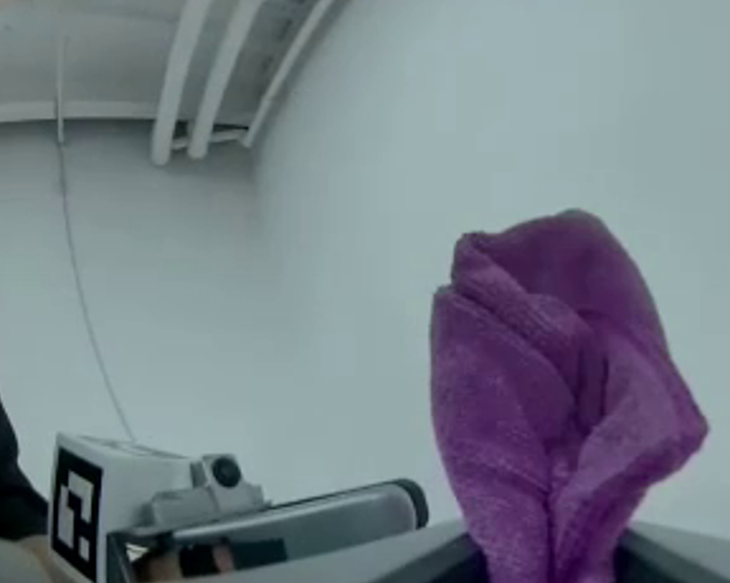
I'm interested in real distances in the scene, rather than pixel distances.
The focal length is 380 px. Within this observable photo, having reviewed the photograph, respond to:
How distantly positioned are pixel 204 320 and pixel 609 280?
5.943 ft

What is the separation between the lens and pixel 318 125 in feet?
4.913

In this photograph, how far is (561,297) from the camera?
3.70 inches

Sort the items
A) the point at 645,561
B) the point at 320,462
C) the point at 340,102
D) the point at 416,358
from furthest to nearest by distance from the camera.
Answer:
the point at 320,462 > the point at 340,102 > the point at 416,358 > the point at 645,561

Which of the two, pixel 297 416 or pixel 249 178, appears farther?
pixel 249 178

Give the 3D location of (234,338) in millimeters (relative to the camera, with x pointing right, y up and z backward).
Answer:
(-564, -190, -1757)

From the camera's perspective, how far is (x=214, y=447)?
1545 millimetres

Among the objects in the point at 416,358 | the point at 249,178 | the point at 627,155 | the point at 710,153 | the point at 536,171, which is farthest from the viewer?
the point at 249,178

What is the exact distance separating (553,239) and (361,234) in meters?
1.197

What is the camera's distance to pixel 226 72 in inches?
60.52

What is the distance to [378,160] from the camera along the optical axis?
3.875 feet

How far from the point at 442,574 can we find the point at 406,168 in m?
1.083

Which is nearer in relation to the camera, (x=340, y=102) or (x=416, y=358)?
(x=416, y=358)

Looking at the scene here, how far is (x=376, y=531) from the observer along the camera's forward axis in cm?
14.1

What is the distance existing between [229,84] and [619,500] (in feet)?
7.573

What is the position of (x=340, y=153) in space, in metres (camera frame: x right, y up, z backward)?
(-0.099, 0.467, -1.361)

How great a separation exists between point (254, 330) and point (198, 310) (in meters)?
0.249

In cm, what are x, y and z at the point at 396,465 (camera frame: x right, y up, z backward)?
(7.7, -59.5, -128.2)

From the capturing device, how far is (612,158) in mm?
587

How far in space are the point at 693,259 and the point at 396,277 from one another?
0.805m

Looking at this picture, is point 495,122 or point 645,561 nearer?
point 645,561

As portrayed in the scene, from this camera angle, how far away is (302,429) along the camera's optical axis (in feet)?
5.593

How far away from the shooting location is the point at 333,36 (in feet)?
4.634
